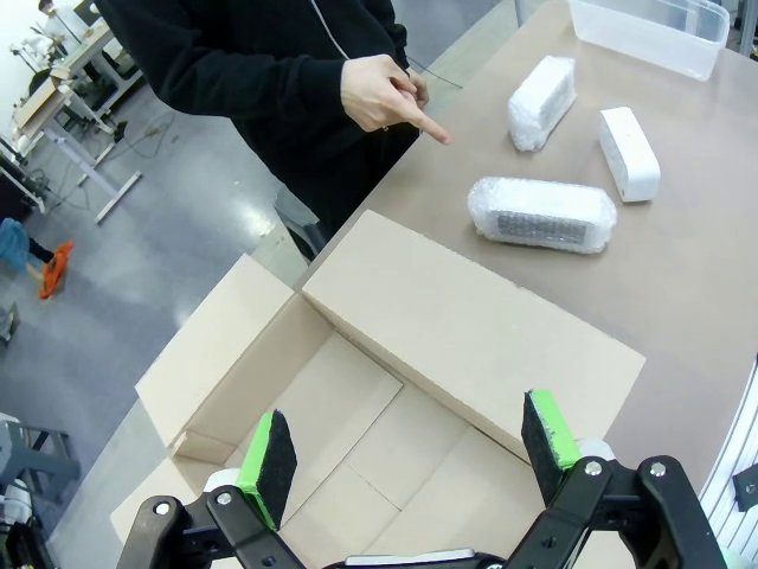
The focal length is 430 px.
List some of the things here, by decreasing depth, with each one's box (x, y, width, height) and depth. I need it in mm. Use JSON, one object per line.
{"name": "white desk", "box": [52, 19, 90, 98], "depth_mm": 2742}
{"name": "orange shoe", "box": [39, 242, 34, 58], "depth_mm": 2439}
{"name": "white desk", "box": [18, 79, 124, 144], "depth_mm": 1753}
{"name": "gray stool", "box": [275, 188, 54, 74], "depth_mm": 1332}
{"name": "bubble wrapped package", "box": [508, 56, 69, 96], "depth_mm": 550}
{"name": "clear plastic bin", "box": [568, 0, 162, 81], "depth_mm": 497}
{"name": "open cardboard box", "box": [111, 212, 533, 355], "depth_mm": 475}
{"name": "white rectangular box", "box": [599, 107, 62, 96], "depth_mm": 456}
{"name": "bubble wrapped package", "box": [468, 178, 149, 76], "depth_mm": 448}
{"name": "white desk", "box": [301, 2, 457, 488], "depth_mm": 447}

